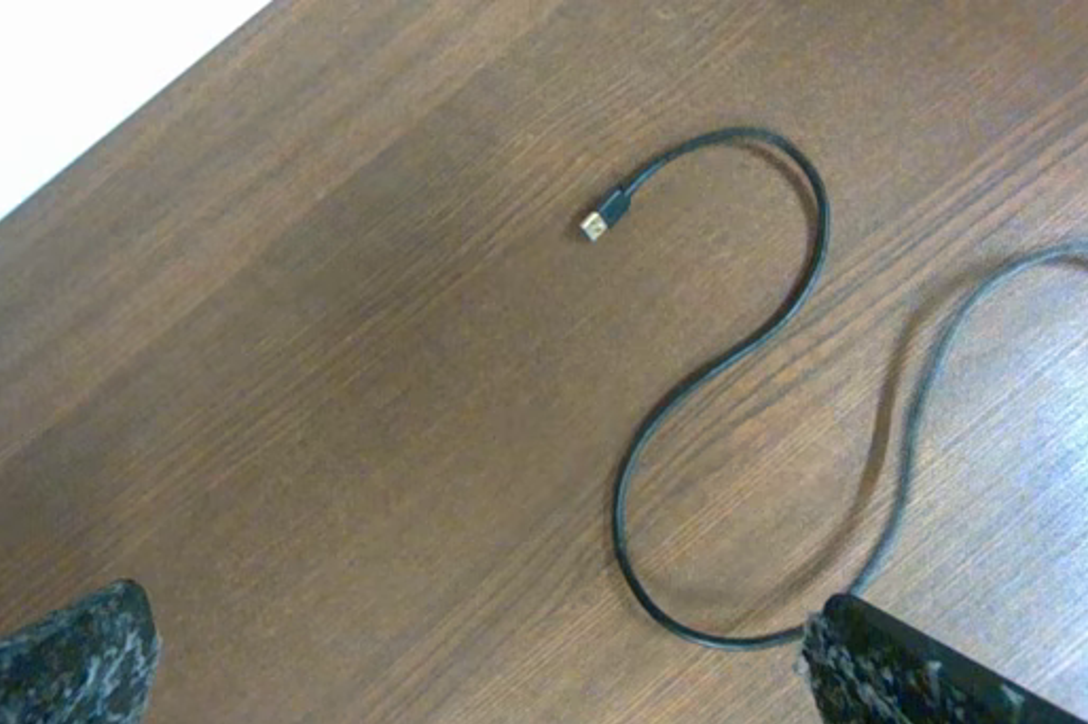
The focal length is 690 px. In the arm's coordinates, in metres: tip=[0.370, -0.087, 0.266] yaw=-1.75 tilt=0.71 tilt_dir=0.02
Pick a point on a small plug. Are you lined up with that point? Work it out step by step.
Small plug: at (606, 214)
Where the gripper would land, going straight down: (583, 571)
Gap right in the image ≈ 0.019 m
Gap up in the image ≈ 0.200 m
Image right, in the arm's axes = (cos(yaw), sin(yaw)) = (cos(-1.75), sin(-1.75)) = (-0.178, -0.984)
Image up, in the arm's axes = (-sin(yaw), cos(yaw)) = (0.984, -0.178)
Move = gap right × image right + gap up × image up = 0.019 × (-0.178, -0.984) + 0.200 × (0.984, -0.178) = (0.193, -0.054) m
Target = tip + move = (0.370, -0.087) + (0.193, -0.054) = (0.563, -0.141) m
Distance to move = √(0.193² + (-0.054)²) = 0.200 m
Lined up (within 0.02 m)? 0.200 ≥ 0.02, so no
